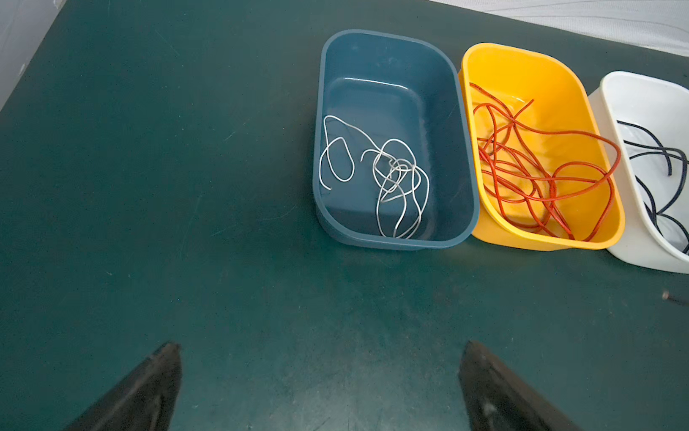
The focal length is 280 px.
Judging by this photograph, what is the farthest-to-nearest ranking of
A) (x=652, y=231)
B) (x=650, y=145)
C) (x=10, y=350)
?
(x=650, y=145)
(x=652, y=231)
(x=10, y=350)

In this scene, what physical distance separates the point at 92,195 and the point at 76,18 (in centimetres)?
24.8

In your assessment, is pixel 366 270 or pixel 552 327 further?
pixel 552 327

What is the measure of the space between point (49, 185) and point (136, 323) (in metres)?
0.167

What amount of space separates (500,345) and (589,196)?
193 millimetres

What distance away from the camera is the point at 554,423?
0.071 metres

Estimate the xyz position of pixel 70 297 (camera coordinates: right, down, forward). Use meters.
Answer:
(-0.252, 0.071, 0.242)

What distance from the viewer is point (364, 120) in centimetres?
36.7

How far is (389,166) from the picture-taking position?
35.4cm

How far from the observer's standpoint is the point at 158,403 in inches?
3.21

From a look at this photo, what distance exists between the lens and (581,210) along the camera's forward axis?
14.21 inches

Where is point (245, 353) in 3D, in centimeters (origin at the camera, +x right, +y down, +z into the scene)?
(-9.3, 11.9, 26.3)

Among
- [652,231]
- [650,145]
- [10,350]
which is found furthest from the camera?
[650,145]

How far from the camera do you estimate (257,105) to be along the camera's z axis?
345mm

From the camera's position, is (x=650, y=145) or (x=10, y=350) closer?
(x=10, y=350)

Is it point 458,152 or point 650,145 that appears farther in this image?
point 650,145

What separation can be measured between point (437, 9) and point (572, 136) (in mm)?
287

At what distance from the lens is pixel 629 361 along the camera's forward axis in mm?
348

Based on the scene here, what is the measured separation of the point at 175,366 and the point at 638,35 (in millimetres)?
852

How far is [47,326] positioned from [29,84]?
26.3 centimetres

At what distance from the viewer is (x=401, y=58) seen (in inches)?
14.23

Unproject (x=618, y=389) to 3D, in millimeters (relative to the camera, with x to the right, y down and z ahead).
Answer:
(282, 167, 335)

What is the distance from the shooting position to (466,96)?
33.3 centimetres
